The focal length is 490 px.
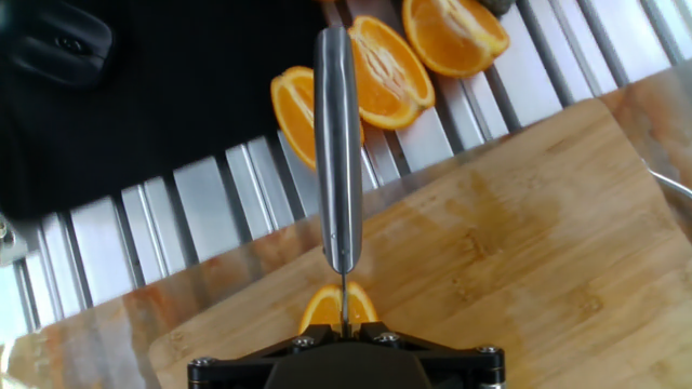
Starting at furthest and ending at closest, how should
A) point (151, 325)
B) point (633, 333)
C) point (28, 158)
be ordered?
point (28, 158) > point (151, 325) > point (633, 333)

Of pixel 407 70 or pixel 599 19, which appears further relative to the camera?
pixel 599 19

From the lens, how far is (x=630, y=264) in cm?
30.2

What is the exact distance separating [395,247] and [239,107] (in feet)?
0.498

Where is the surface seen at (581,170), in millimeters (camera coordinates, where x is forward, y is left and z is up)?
(313, -147, 20)

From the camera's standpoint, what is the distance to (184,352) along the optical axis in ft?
1.031

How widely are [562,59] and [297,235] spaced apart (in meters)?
0.221

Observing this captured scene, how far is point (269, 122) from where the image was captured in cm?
35.0

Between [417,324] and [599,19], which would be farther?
[599,19]

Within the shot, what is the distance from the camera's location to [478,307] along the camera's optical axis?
11.99 inches

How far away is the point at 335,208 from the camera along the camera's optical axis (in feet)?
0.556

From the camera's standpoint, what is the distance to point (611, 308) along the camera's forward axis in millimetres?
298

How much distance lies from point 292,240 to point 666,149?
0.259m

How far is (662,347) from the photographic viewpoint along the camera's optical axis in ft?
0.959

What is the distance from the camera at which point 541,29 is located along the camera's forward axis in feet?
1.136

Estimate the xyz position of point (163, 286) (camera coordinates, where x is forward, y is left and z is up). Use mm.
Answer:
(339, 129, -59)

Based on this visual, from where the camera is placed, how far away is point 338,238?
0.172 meters

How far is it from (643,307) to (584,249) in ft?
0.158

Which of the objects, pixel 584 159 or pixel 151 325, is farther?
pixel 151 325

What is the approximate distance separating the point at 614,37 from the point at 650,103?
5.2 cm

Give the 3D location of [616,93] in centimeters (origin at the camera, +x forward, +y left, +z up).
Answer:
(33.5, -18.2, 7.4)

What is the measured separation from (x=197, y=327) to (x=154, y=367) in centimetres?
3.7

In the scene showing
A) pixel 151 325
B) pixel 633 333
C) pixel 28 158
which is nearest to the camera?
pixel 633 333
